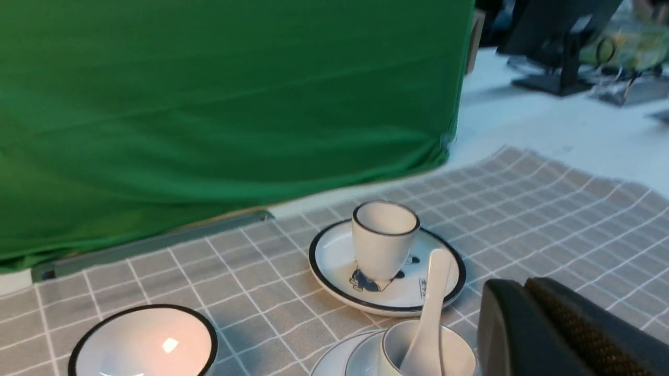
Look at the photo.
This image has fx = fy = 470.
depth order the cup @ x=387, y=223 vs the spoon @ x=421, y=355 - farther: cup
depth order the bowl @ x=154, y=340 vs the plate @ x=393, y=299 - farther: plate
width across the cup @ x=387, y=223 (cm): 6.8
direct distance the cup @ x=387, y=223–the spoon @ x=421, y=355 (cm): 21.3
